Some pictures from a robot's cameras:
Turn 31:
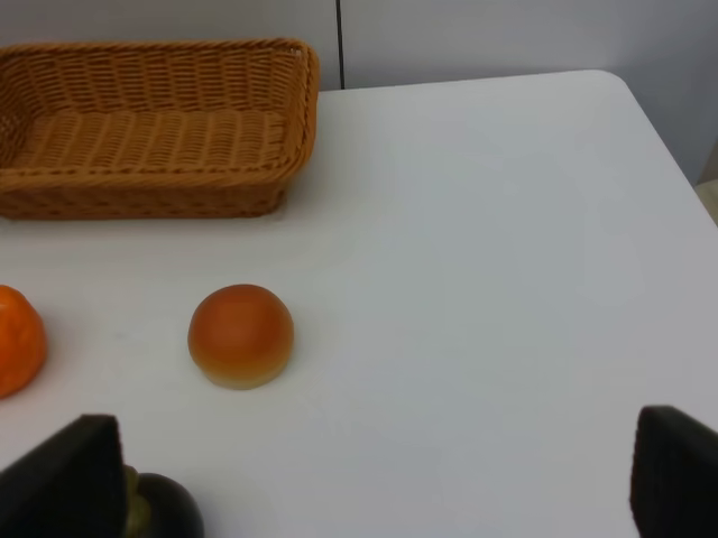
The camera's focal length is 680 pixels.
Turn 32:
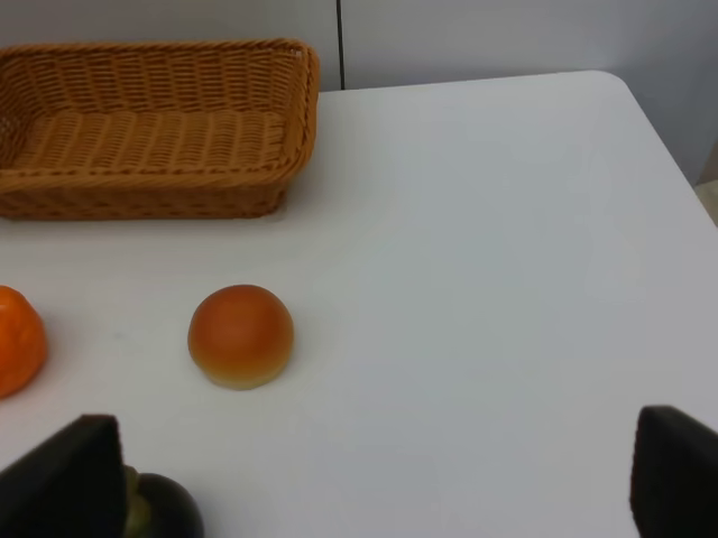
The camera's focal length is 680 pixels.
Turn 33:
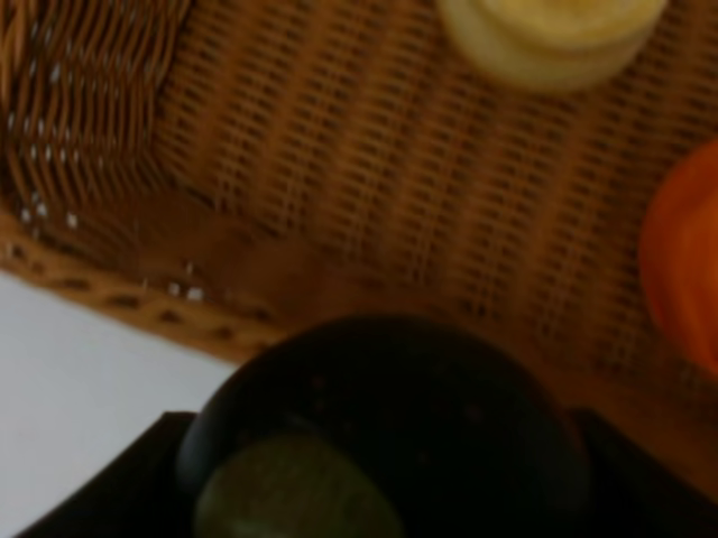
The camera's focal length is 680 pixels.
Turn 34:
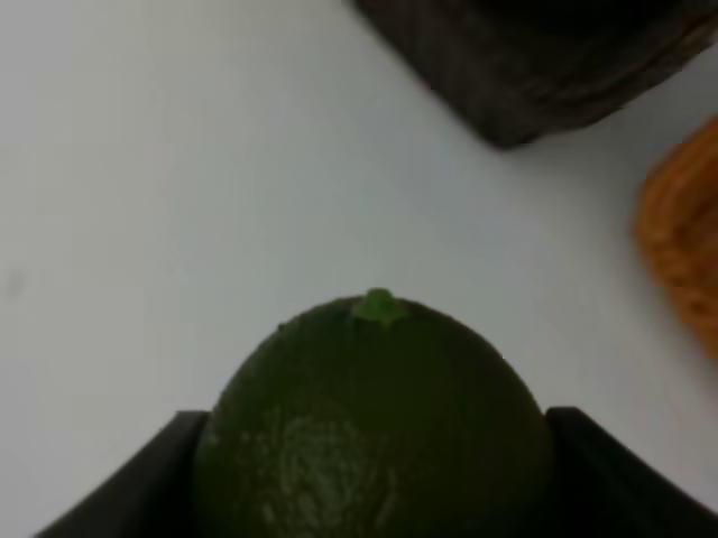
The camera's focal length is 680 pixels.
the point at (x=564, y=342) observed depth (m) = 0.38
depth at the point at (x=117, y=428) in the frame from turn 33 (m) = 0.27
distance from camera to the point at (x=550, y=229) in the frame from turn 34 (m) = 0.39
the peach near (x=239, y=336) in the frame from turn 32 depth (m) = 0.41
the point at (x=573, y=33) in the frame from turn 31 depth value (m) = 0.68
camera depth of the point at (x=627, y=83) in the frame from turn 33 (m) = 0.25
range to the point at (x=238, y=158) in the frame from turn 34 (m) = 0.40
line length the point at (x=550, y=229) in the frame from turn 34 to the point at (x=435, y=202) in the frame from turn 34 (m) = 0.07
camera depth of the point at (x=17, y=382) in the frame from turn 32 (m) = 0.42
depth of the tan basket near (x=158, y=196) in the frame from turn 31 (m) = 0.52
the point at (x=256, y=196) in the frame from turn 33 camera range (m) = 0.25
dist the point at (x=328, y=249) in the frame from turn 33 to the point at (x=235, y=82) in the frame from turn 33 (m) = 0.07
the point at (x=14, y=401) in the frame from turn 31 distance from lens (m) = 0.43
